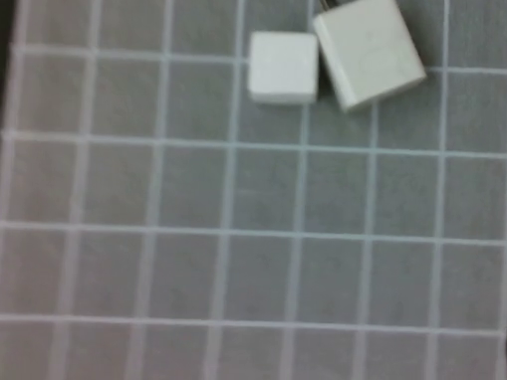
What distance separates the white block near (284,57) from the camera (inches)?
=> That's 12.3 inches.
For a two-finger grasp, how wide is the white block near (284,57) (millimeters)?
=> The white block near (284,57): about 35 millimeters.
